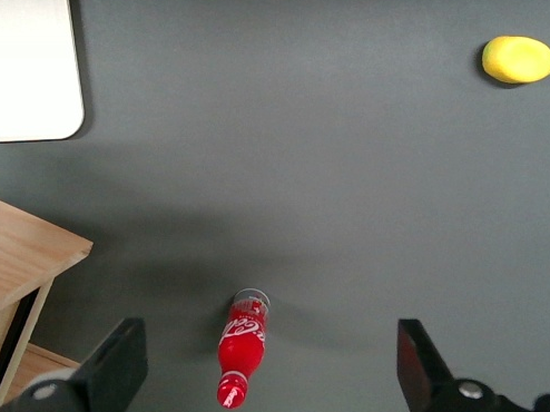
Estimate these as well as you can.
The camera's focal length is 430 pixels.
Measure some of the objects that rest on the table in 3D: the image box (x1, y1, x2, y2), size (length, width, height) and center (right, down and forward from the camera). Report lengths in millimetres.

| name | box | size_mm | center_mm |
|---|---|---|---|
| red coca-cola bottle | [217, 288, 269, 409] | [47, 41, 187] | [-35, 150, 516] |

